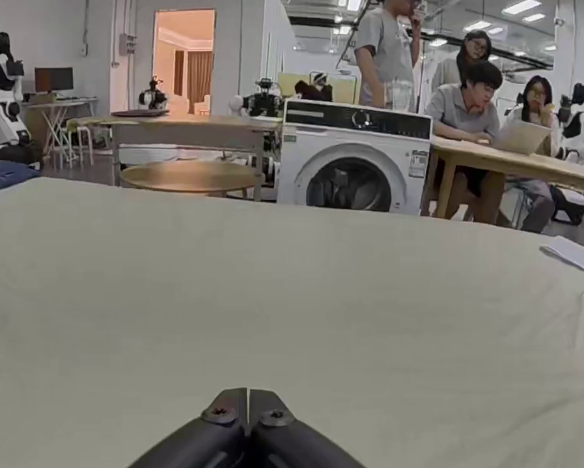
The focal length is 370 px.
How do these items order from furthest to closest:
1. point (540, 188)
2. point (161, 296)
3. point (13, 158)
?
point (13, 158) → point (540, 188) → point (161, 296)

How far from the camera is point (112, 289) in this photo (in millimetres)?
475

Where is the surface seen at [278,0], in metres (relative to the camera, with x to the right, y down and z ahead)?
(-0.158, -4.587, 6.397)

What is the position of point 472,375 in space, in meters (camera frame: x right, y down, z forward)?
(0.215, 0.164, 0.386)

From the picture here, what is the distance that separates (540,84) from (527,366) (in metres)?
2.49

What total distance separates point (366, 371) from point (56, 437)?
0.32m

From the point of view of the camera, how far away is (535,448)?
278 mm

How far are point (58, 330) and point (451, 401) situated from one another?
1.474 feet

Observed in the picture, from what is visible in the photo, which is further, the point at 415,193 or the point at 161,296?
the point at 415,193

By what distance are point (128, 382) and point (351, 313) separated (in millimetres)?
300

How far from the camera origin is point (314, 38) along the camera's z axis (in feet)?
25.48

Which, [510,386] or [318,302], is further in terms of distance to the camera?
[318,302]

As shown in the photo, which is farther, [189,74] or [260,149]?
[189,74]

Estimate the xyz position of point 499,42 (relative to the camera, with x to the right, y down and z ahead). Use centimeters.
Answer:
(491.5, -433.1, 702.3)

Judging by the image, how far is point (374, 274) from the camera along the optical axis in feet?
2.06

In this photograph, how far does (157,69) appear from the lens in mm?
6034

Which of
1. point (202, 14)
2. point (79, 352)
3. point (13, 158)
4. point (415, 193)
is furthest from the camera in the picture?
point (202, 14)

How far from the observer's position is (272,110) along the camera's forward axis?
2.72m

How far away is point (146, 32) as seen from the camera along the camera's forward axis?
557.0 cm

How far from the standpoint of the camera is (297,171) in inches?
56.87

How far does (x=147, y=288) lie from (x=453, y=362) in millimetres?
419

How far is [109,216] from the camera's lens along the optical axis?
2.496 ft

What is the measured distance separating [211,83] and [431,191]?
5371 mm
